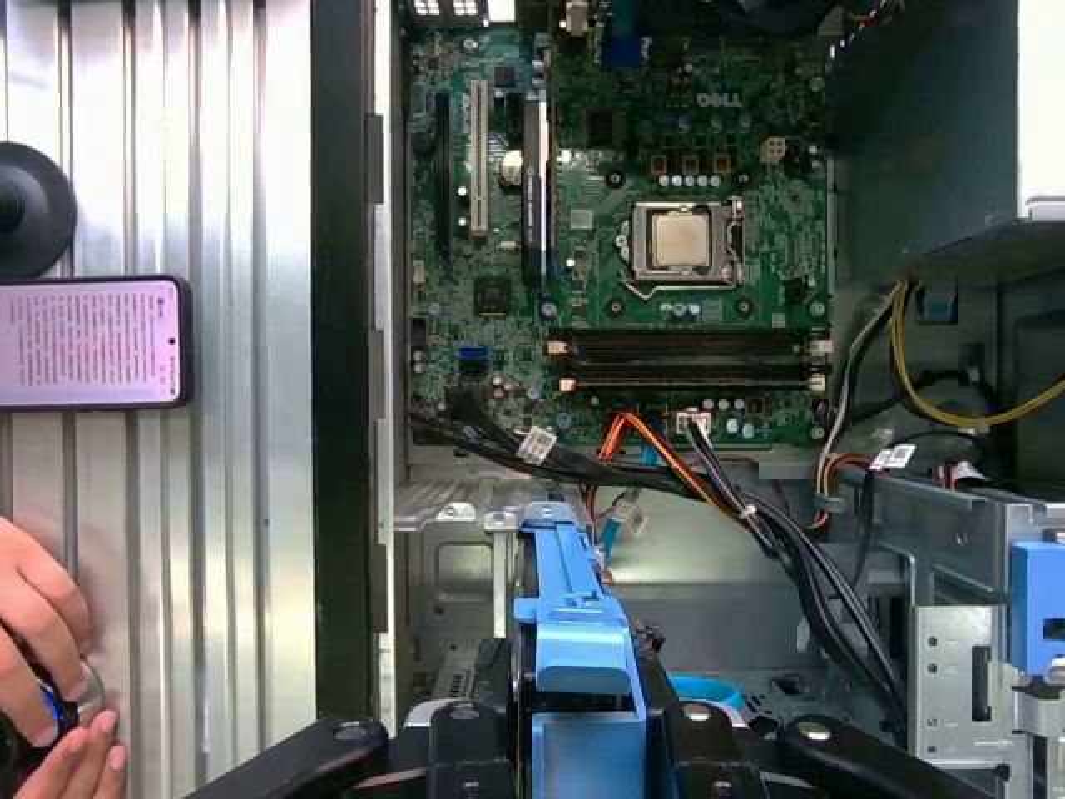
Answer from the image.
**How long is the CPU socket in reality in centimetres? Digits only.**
7.3

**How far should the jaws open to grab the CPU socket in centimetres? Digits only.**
4.7

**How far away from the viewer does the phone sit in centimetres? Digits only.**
39.0

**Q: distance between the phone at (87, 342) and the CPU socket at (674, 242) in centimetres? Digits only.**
35.4

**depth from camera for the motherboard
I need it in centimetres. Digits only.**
38.6

